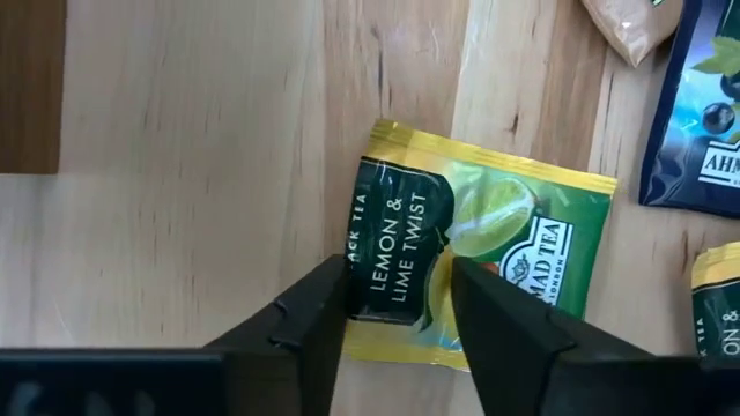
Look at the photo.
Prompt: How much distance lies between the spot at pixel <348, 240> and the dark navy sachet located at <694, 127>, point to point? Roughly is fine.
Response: About 90 millimetres.

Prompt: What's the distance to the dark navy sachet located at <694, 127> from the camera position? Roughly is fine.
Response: About 92 millimetres.

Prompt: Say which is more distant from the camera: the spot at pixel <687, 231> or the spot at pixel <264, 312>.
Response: The spot at pixel <687, 231>.

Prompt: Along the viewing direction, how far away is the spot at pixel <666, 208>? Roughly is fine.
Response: About 96 millimetres.

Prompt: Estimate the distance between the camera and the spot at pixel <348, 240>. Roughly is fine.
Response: About 84 millimetres.

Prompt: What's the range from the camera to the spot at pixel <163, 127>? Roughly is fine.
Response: About 78 millimetres.

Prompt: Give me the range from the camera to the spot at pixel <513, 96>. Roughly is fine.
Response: About 85 millimetres.

